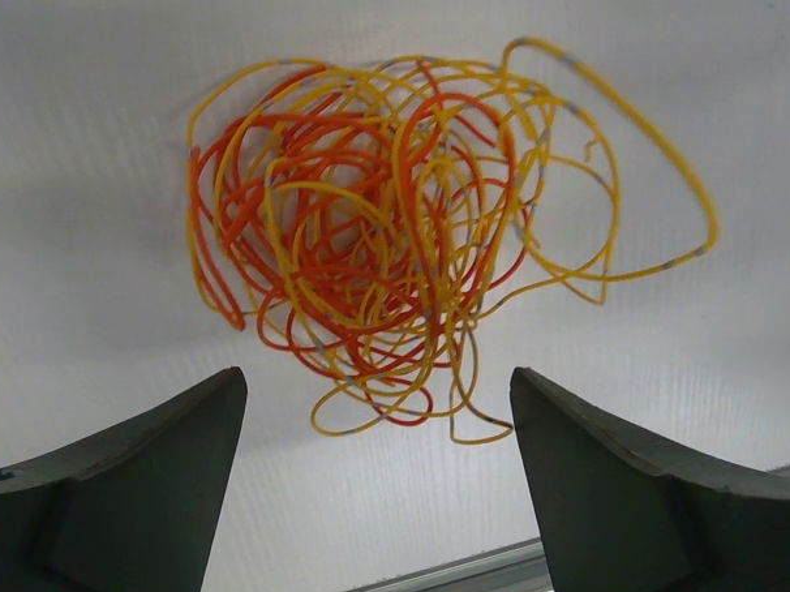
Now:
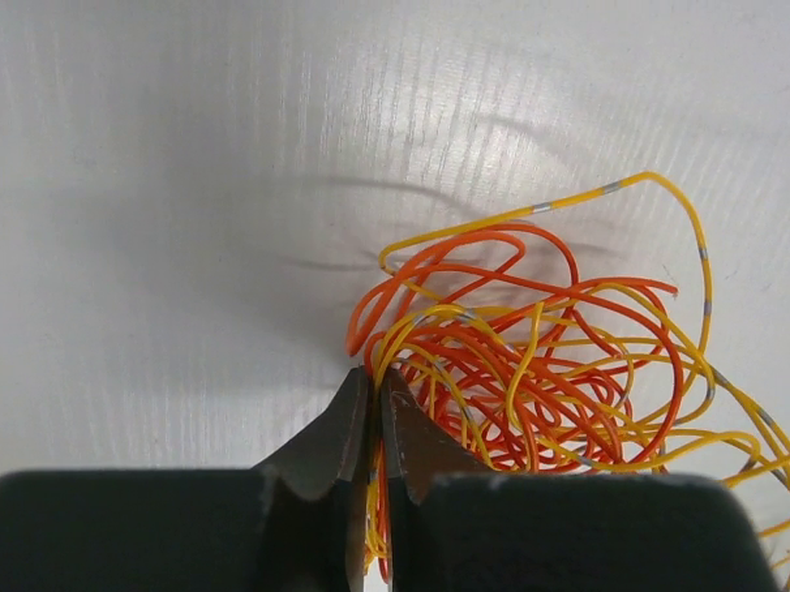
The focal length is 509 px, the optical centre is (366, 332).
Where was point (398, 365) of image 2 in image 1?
moved
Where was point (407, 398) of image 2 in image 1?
on the gripper
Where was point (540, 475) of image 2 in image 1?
on the gripper
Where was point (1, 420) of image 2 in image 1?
out of view
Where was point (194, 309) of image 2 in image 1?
[51, 249]
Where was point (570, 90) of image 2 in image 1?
out of view
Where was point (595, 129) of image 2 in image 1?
out of view
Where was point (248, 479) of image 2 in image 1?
on the gripper
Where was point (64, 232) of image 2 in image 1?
out of view
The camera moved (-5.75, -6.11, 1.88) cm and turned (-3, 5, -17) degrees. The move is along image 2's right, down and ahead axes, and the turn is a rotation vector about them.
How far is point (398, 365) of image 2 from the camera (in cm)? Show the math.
In image 1: it moved, so can't triangulate
Estimated depth ≈ 13.9 cm
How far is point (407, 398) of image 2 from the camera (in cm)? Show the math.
In image 1: it moves with the camera, so can't triangulate
Estimated depth ≈ 11.5 cm
